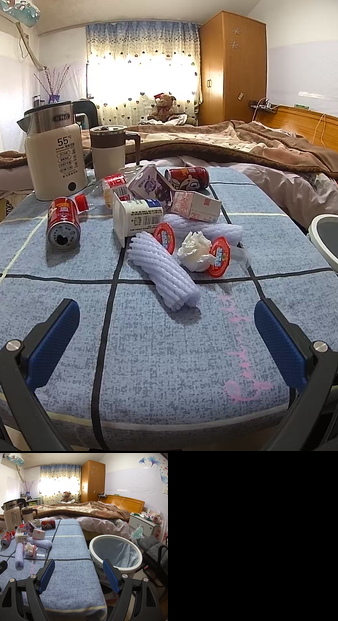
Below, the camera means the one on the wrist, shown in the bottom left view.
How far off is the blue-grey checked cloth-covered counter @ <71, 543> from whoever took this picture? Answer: 32.2 cm
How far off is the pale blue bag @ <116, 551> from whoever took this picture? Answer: 40.6 cm
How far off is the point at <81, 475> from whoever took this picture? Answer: 223.9 cm
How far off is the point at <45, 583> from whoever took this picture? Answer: 6.9 cm
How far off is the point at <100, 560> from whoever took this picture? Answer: 24.2 cm
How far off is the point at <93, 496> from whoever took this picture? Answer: 211.5 cm
